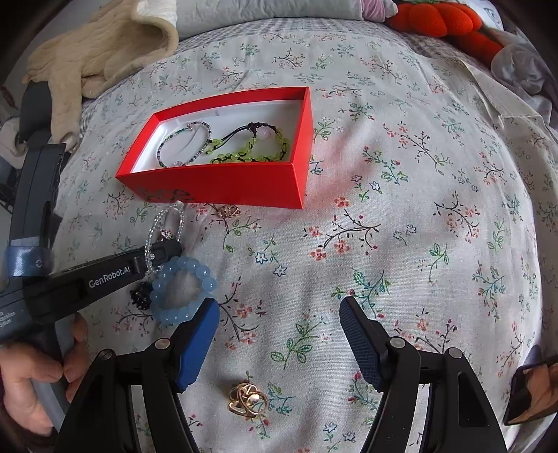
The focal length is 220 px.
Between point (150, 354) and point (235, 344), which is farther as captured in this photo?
point (235, 344)

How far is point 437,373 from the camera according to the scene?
2.21 inches

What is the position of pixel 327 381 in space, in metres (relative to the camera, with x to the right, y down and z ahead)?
(0.032, 0.093, 0.124)

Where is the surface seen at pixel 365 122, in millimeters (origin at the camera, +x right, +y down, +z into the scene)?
(90, -131, 188)

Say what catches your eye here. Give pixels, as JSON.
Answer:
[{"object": "orange plush", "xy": [443, 17]}, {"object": "phone", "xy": [533, 387]}, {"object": "green bead necklace", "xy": [251, 148]}, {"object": "beige cloth", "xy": [104, 52]}, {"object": "blue bead bracelet", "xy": [184, 289]}, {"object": "clear bead bracelet", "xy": [153, 227]}]

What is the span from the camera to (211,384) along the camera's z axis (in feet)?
0.428

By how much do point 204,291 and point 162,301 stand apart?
1.94 inches

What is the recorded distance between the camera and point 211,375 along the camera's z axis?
133 mm

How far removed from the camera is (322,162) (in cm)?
18.5

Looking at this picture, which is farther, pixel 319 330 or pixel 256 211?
pixel 256 211

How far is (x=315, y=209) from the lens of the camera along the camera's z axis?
0.544 feet

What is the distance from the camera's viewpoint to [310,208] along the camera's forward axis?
0.550 feet

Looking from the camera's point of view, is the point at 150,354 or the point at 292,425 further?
the point at 292,425

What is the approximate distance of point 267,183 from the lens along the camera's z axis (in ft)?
0.465

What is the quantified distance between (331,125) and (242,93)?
3.81 inches

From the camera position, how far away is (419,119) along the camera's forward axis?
0.599ft

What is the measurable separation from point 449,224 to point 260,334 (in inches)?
7.06

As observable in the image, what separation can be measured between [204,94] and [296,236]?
1.029 feet
